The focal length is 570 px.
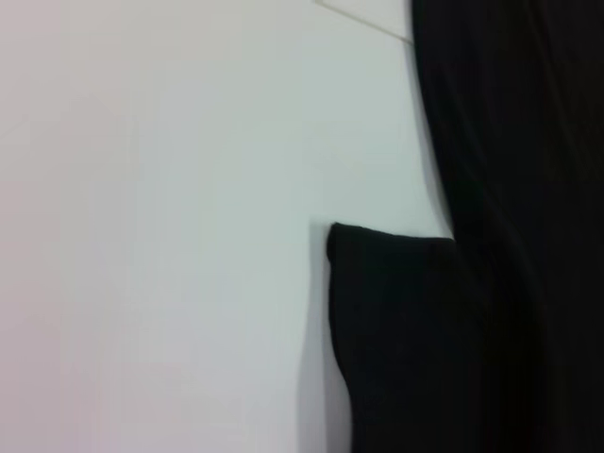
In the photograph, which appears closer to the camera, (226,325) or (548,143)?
(226,325)

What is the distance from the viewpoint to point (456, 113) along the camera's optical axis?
1.115ft

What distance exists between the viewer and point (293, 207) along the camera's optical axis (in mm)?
255

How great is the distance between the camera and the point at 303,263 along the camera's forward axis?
0.242 m

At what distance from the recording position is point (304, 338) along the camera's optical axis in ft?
0.740

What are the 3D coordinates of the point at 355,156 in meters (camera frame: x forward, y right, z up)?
(0.288, 0.030, 0.037)

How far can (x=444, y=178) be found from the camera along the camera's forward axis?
12.20 inches

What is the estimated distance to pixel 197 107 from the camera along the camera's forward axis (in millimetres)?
257

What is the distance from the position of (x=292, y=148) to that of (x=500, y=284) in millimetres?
122

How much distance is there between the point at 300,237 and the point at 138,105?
0.088m

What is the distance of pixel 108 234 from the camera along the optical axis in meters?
0.210

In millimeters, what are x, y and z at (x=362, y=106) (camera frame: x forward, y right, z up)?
(308, 36, 66)

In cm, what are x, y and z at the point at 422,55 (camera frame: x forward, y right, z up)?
(35.7, 7.8, 10.8)

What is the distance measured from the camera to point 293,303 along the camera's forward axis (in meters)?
0.231

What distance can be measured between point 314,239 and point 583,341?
0.149 meters

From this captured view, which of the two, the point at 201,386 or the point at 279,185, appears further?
the point at 279,185

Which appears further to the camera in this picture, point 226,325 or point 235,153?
point 235,153

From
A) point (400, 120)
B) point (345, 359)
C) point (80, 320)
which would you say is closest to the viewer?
point (80, 320)

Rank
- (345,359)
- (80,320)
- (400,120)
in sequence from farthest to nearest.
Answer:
1. (400,120)
2. (345,359)
3. (80,320)

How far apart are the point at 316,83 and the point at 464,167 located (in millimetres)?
94

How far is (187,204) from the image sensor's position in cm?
23.1

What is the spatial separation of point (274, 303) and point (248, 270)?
17mm

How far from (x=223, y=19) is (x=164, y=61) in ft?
0.159
